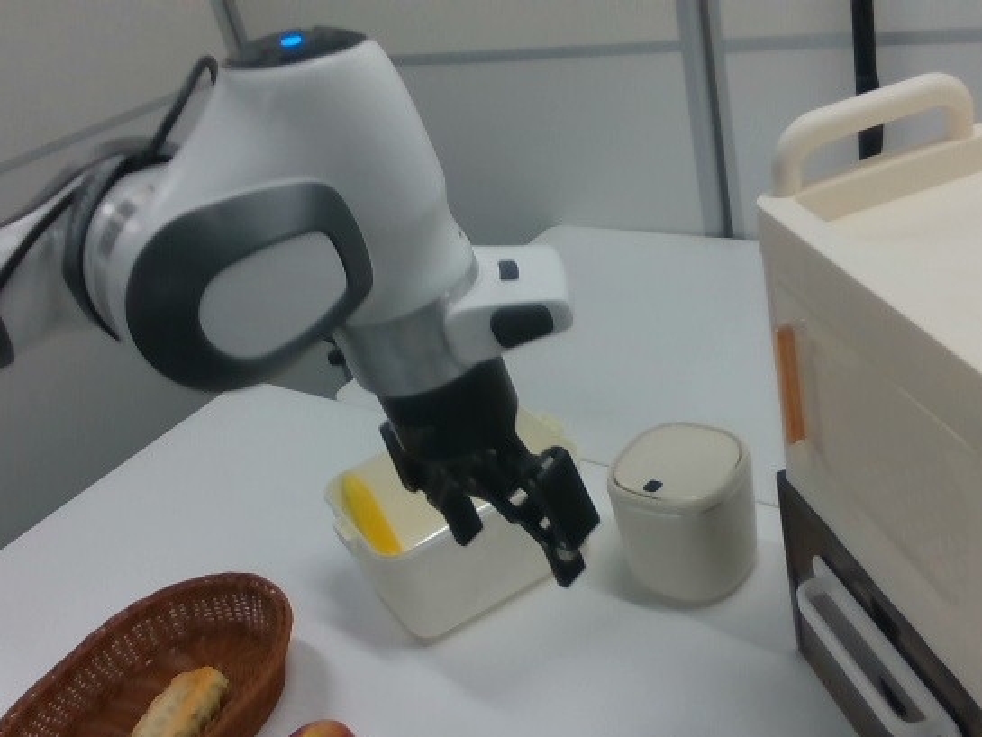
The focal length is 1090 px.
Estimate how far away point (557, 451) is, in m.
0.617
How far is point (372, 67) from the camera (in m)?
0.502
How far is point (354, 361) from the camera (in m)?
0.583
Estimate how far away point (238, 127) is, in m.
0.488
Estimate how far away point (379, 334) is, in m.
0.557
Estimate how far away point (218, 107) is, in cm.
49.8
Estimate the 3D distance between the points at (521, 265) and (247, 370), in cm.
16.6
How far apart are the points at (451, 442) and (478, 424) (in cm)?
1.8
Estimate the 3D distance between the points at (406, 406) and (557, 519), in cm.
10.8
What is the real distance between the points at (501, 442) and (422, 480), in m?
0.115
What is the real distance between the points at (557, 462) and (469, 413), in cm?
5.8
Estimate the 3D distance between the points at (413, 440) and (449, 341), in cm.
7.5
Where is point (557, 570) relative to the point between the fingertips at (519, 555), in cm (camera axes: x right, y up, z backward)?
2.3, -0.4, 4.6
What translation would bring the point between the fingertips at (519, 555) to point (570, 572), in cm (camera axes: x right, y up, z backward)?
3.1, -0.5, 4.6
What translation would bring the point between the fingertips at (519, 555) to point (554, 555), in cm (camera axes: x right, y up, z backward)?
2.1, 0.6, 5.4
